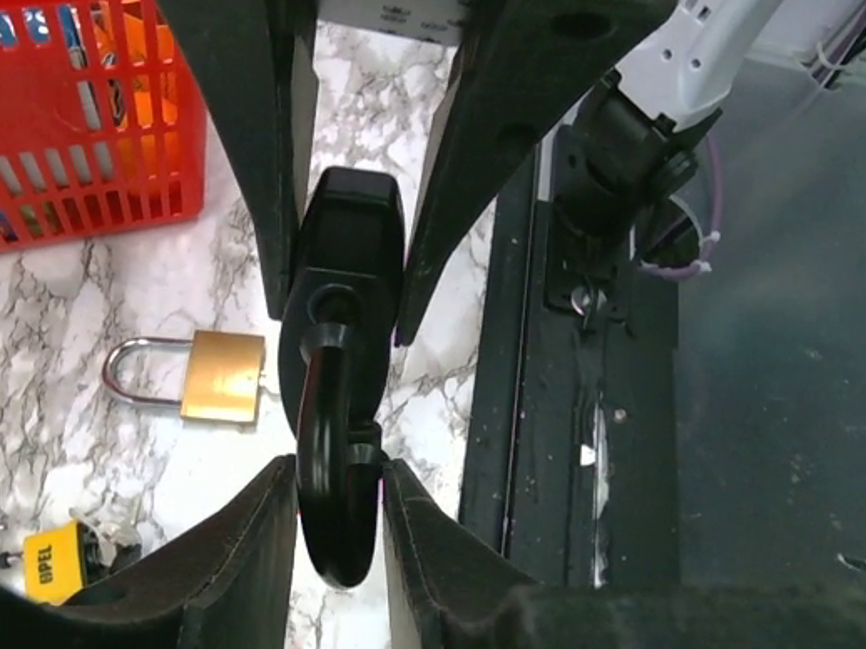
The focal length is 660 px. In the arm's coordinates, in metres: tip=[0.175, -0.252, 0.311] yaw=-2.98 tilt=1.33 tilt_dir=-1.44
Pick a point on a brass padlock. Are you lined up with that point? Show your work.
Brass padlock: pixel (221, 385)
Where the gripper would land if it went straight down: (337, 475)
Gap right in the image: about -0.066 m
Gap up in the image: about 0.155 m
Image right, in the arm's axes = (cos(yaw), sin(yaw)) = (cos(-2.98), sin(-2.98)) = (-0.987, -0.161)
Image up, in the arm's axes = (-sin(yaw), cos(yaw)) = (0.161, -0.987)
Move = gap right * image right + gap up * image up = -0.066 * (-0.987, -0.161) + 0.155 * (0.161, -0.987) = (0.090, -0.142) m
Goal = tip + move = (0.175, -0.252) + (0.090, -0.142) = (0.265, -0.394) m
Distance to move = sqrt(0.090^2 + (-0.142)^2) = 0.168 m
Lined up (within 0.02 m)? 0.168 >= 0.02, so no
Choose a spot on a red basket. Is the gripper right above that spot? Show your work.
Red basket: pixel (5, 116)
Where the gripper would land if it went straight down: (337, 475)
Gap right in the image: about -0.183 m
Gap up in the image: about 0.252 m
Image right, in the arm's axes = (cos(yaw), sin(yaw)) = (cos(-2.98), sin(-2.98)) = (-0.987, -0.161)
Image up, in the arm's axes = (-sin(yaw), cos(yaw)) = (0.161, -0.987)
Move = gap right * image right + gap up * image up = -0.183 * (-0.987, -0.161) + 0.252 * (0.161, -0.987) = (0.221, -0.219) m
Goal = tip + move = (0.175, -0.252) + (0.221, -0.219) = (0.396, -0.471) m
Distance to move = sqrt(0.221^2 + (-0.219)^2) = 0.311 m
Lined up (within 0.02 m)? 0.311 >= 0.02, so no
